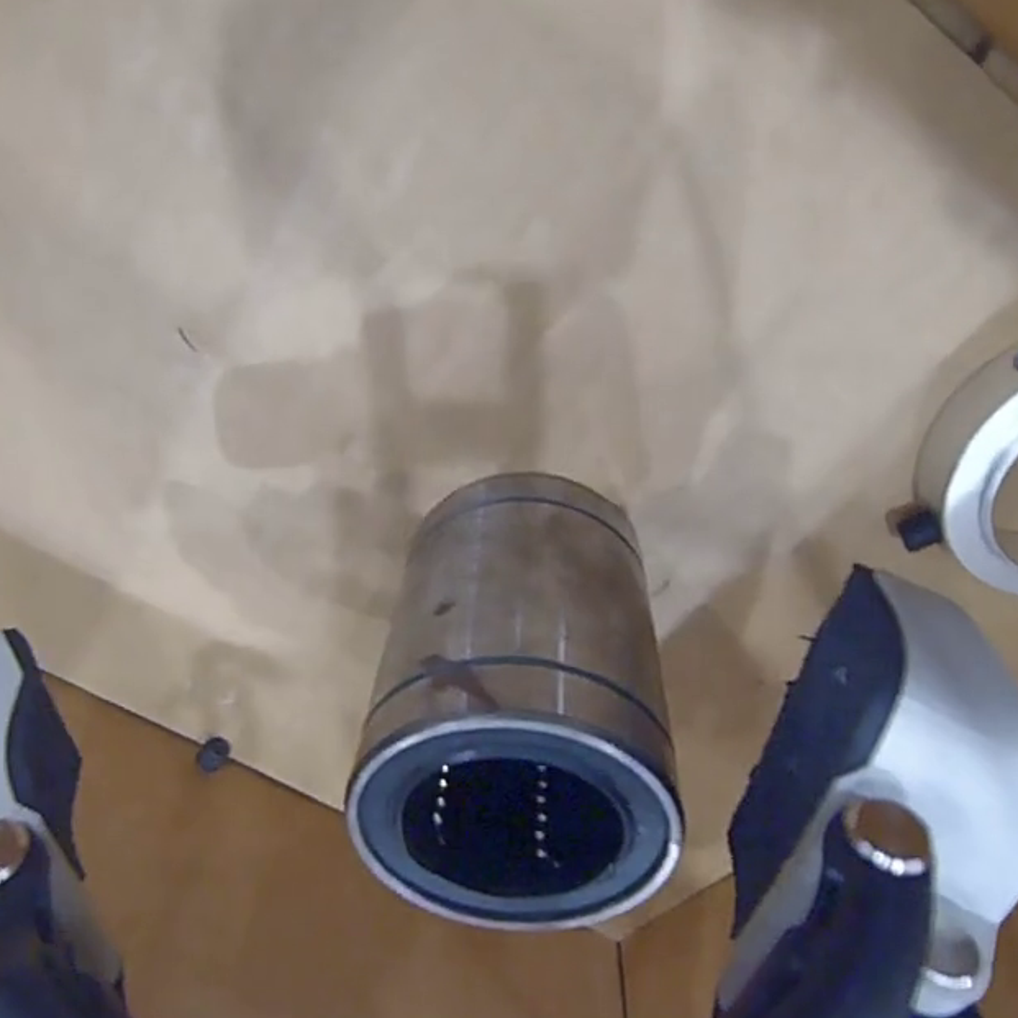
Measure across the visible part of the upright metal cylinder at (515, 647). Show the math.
Real span ≈ 8.3 cm
Edges: (515, 472), (515, 928)
Span in the image = 928 − 472 = 456 px
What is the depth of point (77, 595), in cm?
18.9
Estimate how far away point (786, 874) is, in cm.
8.4
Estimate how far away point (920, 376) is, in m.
0.135
